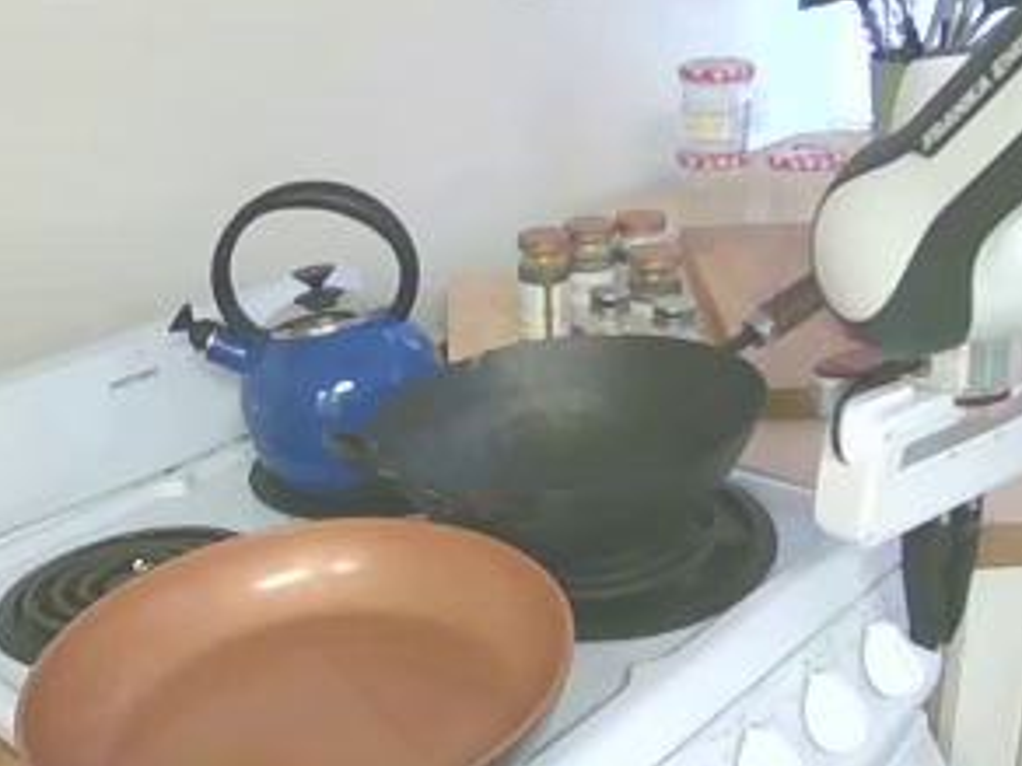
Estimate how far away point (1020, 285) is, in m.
0.602
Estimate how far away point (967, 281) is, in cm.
59.1
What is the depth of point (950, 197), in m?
0.567
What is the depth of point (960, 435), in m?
0.762
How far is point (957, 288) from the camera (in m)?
0.591
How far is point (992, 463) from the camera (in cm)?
78.3
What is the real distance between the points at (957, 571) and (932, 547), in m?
0.030
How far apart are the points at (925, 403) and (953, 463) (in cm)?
5.1
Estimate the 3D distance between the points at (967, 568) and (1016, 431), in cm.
8.6
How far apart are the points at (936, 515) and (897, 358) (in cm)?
18.1
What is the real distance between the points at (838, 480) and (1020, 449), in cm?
14.4
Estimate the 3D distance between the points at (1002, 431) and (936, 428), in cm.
6.3
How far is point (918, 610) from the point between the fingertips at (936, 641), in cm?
2.7
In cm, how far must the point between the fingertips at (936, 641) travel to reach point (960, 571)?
5.1
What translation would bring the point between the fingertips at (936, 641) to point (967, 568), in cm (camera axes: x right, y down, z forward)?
1.2, -4.7, -1.8
